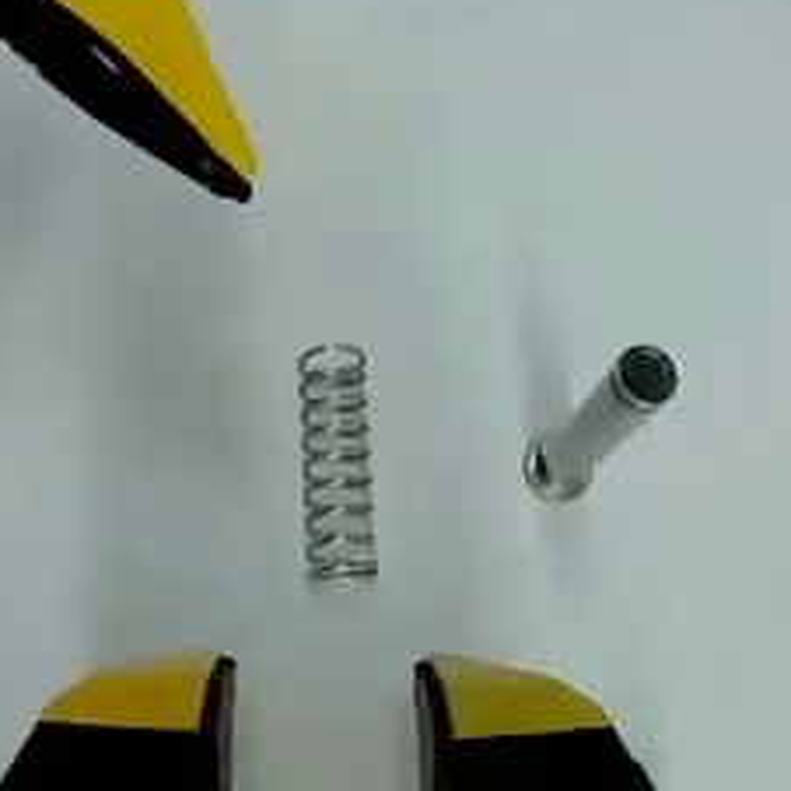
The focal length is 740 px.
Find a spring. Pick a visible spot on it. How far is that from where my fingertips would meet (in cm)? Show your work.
Where the fingertips would meet: at (317, 708), depth ≈ 12.5 cm
Spring: at (330, 372), depth ≈ 18.1 cm
Forward = object depth − fingertip depth = 18.1 − 12.5 = 5.6 cm
Right of the fingertips ≈ 0.5 cm
Down from the fingertips ≈ -6.1 cm
Straight-line distance = √(forward² + right² + down²) = √(5.6² + 0.5² + (-6.1)²) = 8.3 cm
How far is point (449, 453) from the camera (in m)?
0.172
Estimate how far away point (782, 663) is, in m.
0.143
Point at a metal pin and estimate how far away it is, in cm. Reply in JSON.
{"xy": [635, 390], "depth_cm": 11.0}
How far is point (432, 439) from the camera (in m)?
0.173
